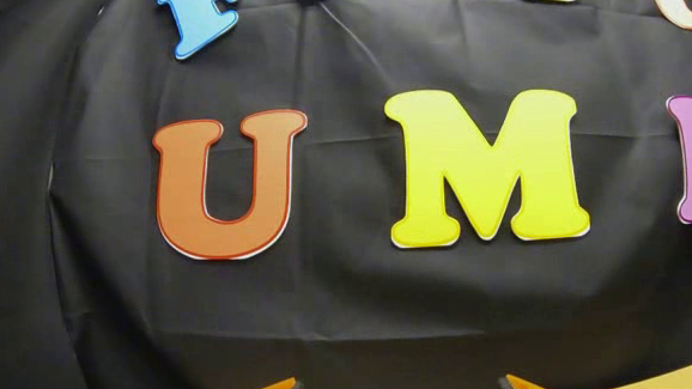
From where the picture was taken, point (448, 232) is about 531 millimeters away.
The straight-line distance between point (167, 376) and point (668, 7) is 1340 millimeters.
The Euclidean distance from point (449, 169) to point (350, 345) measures 329 millimeters.
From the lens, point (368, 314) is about 516 millimeters away.
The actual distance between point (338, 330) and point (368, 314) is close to 52 millimeters.
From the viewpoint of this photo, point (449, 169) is 555 millimeters away.
